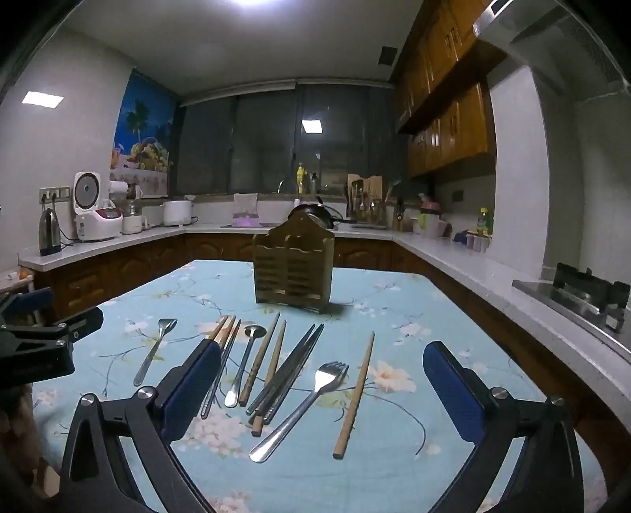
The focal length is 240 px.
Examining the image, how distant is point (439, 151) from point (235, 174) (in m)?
1.787

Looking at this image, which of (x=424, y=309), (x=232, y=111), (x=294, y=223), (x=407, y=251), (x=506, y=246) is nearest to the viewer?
(x=424, y=309)

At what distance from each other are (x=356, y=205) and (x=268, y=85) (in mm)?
1522

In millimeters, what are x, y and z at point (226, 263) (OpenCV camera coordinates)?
(-279, -19, 688)

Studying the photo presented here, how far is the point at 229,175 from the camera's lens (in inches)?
82.33

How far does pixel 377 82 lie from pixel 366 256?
73.53 inches

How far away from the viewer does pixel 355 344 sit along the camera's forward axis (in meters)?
0.314

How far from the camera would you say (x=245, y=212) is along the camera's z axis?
2061 mm

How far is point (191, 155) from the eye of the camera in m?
1.991

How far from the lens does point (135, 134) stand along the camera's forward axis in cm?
132.7

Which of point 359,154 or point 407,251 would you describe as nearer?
point 407,251

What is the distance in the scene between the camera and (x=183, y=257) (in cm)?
157.3

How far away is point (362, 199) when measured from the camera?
2.036 meters

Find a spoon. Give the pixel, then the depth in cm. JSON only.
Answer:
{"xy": [247, 359], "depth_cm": 27.8}

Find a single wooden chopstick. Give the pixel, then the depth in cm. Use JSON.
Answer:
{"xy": [355, 394], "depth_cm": 22.4}

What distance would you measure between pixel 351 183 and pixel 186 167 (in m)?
1.647

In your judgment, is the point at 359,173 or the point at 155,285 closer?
the point at 155,285

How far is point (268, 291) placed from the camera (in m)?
0.451

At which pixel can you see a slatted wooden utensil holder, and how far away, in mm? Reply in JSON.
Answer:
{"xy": [294, 268], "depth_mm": 424}

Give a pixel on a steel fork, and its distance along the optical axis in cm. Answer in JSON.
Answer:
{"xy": [152, 352], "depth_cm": 26.7}

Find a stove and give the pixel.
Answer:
(583, 296)

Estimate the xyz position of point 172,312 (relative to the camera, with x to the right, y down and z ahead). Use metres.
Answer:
(-0.270, 0.079, 0.383)
